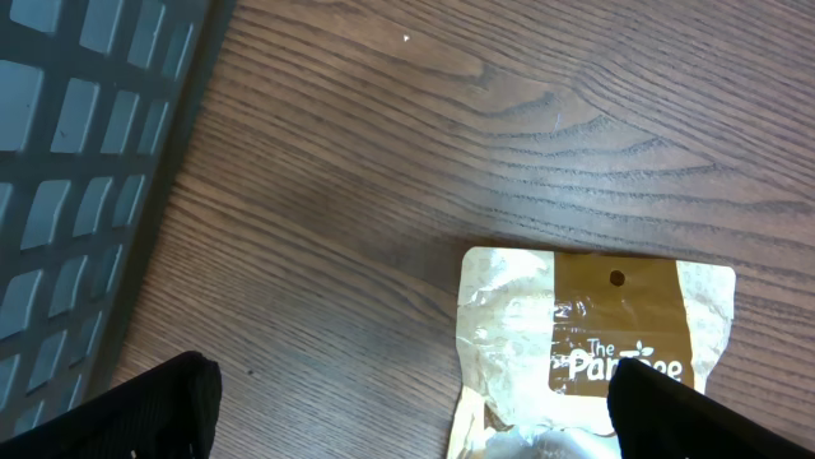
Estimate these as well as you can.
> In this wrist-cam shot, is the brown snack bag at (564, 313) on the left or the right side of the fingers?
right
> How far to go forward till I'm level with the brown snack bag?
~84 millimeters
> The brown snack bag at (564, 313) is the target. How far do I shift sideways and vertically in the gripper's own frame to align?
right 73 millimeters; down 46 millimeters
